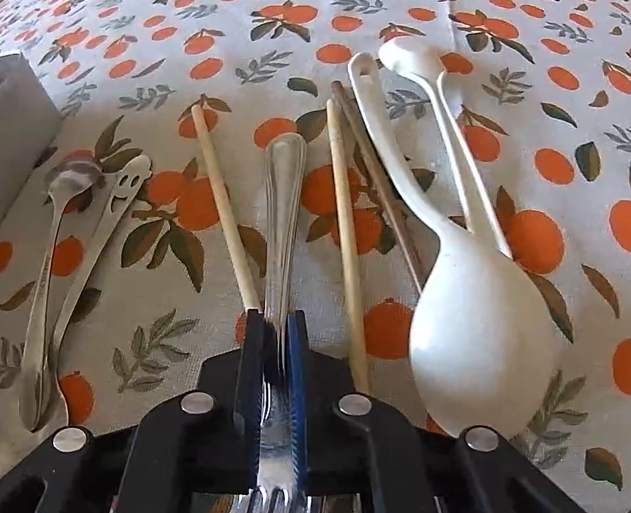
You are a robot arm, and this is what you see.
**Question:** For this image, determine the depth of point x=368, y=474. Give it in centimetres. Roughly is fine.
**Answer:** Approx. 7 cm

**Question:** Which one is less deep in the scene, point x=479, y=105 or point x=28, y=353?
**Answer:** Point x=28, y=353

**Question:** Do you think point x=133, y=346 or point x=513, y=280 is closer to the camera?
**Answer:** Point x=513, y=280

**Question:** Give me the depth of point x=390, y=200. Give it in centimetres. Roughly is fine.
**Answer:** Approx. 16 cm

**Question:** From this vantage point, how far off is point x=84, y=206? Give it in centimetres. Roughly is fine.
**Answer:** Approx. 18 cm

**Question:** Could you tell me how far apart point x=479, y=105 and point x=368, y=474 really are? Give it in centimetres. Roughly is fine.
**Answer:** Approx. 18 cm

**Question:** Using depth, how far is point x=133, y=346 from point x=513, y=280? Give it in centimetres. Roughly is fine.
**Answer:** Approx. 13 cm

